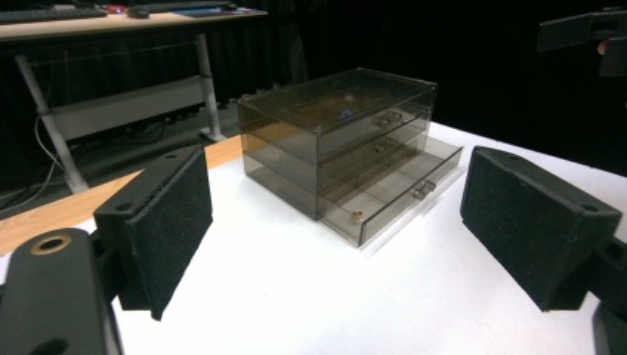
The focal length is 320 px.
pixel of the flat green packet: no flat green packet in view
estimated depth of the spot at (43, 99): 1317 mm
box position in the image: (340, 133)
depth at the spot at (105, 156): 1861 mm
